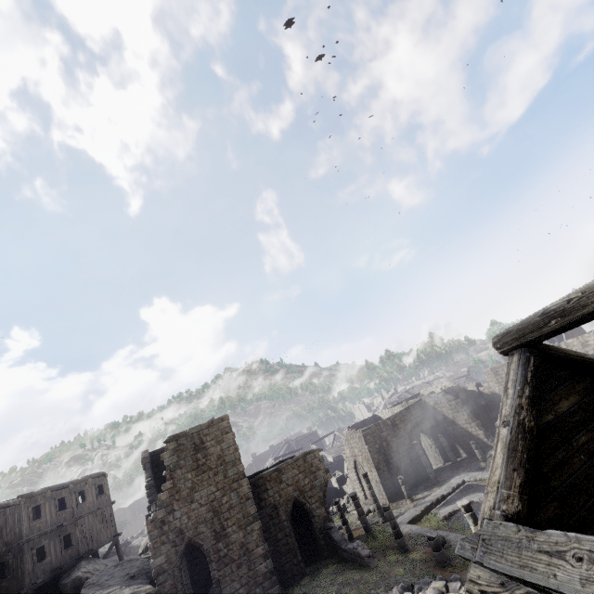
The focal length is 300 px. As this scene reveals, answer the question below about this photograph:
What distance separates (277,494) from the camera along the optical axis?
20.5 meters

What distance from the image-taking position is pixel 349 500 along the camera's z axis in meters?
33.7

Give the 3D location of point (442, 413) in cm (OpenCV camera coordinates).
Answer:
(1672, 1341, 3419)

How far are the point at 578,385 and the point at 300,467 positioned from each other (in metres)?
20.7

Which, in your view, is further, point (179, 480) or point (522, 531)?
point (179, 480)

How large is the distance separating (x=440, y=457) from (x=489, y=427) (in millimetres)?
9706

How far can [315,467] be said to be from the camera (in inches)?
869

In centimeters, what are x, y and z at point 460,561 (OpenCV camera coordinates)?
(860, 1391, 1559)

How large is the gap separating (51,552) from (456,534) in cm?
2877

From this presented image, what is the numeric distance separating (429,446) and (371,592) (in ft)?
77.1

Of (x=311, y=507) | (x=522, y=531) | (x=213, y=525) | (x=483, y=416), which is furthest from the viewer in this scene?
(x=483, y=416)

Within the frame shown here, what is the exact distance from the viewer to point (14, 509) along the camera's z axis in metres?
21.5

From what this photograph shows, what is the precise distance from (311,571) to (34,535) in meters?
20.0

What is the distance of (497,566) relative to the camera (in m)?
2.94

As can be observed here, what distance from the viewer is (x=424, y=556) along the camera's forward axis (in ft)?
54.8

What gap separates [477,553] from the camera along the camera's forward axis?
126 inches

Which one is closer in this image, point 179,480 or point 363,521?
point 179,480

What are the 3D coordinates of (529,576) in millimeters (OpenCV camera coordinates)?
(2053, 2471, 2623)

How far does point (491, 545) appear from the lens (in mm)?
3115

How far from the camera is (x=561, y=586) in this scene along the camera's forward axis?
2383mm

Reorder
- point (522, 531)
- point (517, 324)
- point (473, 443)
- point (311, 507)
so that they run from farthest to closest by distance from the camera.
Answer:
point (473, 443), point (311, 507), point (517, 324), point (522, 531)

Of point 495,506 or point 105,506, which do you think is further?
point 105,506

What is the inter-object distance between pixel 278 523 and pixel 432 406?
23.4 metres
